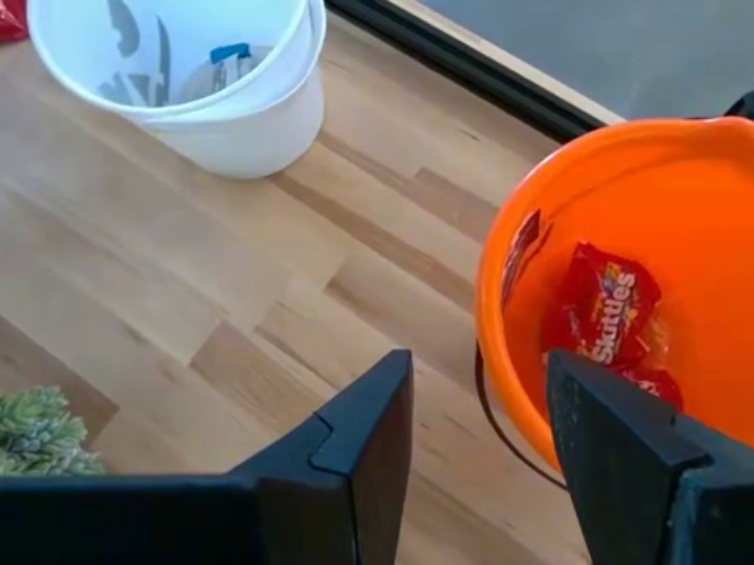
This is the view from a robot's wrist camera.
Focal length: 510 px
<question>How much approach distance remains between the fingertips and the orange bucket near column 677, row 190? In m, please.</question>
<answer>0.156m.</answer>
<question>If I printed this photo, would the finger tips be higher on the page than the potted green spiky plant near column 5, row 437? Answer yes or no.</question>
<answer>Yes.</answer>
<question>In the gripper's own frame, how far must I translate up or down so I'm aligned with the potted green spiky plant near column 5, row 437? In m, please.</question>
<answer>Down 0.097m.</answer>
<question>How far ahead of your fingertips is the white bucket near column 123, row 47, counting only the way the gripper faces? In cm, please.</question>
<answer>25.8cm.</answer>
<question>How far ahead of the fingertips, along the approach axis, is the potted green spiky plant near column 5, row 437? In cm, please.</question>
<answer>10.1cm.</answer>
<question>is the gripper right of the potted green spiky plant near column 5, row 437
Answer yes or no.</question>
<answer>Yes.</answer>
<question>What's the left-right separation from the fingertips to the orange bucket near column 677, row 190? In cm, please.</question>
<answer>Right 10.7cm.</answer>
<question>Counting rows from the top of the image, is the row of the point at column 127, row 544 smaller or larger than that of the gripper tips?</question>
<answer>Larger.</answer>
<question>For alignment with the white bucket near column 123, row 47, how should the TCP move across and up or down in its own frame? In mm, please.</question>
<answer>Left 214mm, up 83mm.</answer>
